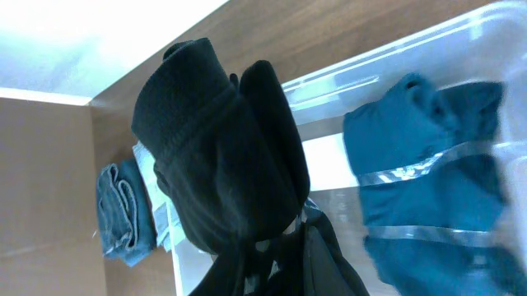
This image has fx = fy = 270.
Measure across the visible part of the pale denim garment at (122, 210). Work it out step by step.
True span ≈ 26.0 cm
Opposite edges: (115, 164), (132, 266)
Span in the image = √((132 - 115)² + (266 - 164)²) = 103 px
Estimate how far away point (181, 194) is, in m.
0.09
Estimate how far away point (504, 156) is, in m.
0.21
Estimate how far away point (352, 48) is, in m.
0.34
